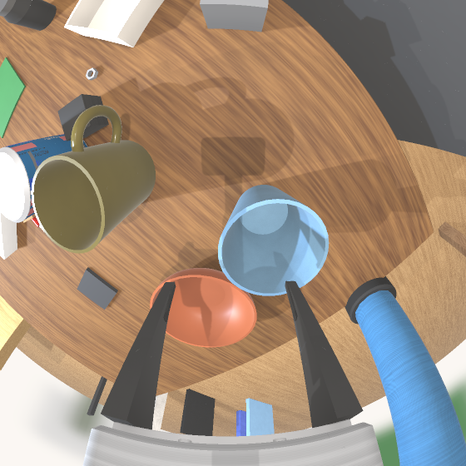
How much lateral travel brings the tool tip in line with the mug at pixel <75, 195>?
0.160 meters to the left

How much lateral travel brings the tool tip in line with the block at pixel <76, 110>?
0.155 meters to the left

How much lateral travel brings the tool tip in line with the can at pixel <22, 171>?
0.171 meters to the left

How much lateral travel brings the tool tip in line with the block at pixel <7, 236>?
0.388 meters to the left

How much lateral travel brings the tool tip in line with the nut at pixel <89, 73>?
0.160 meters to the left

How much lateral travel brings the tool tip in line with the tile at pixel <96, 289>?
0.216 meters to the left

